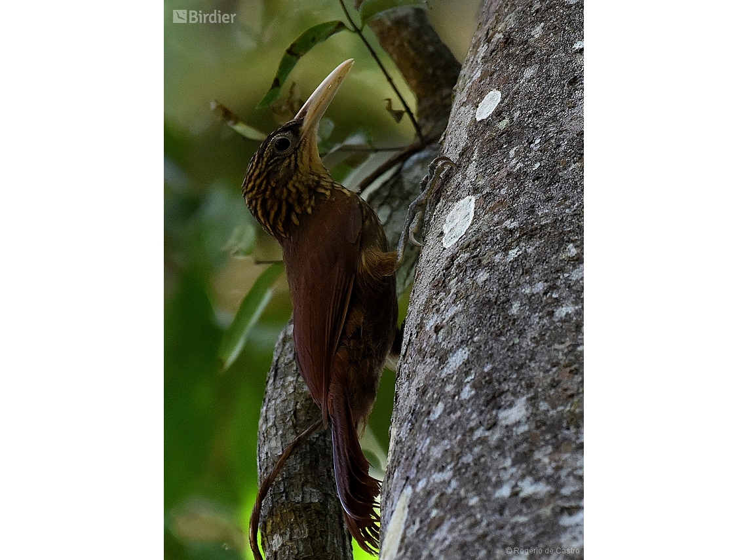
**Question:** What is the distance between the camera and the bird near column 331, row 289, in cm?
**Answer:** 48.8

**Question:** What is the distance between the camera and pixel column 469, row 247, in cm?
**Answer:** 40.9

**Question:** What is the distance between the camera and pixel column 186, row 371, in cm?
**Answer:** 50.7

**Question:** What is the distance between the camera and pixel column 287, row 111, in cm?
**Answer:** 52.6

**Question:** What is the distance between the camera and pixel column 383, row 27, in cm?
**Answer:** 52.0

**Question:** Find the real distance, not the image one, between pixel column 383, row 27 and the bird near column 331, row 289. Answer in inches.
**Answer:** 5.2

